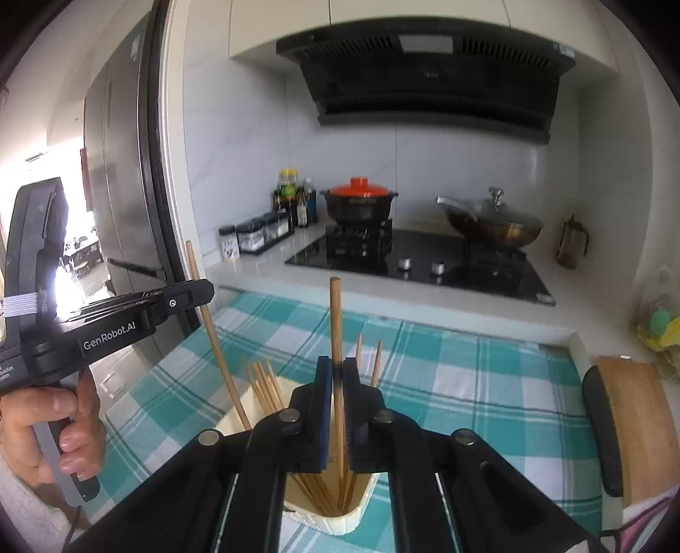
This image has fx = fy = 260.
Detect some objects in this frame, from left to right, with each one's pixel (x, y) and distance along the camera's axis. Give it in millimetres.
- spice jar: [228, 235]; 734 mm
- spice jar: [250, 234]; 789 mm
- spice jar: [270, 221]; 871 mm
- spice jar: [283, 217]; 940 mm
- black pot: [344, 210]; 749 mm
- black gas stove: [382, 250]; 786 mm

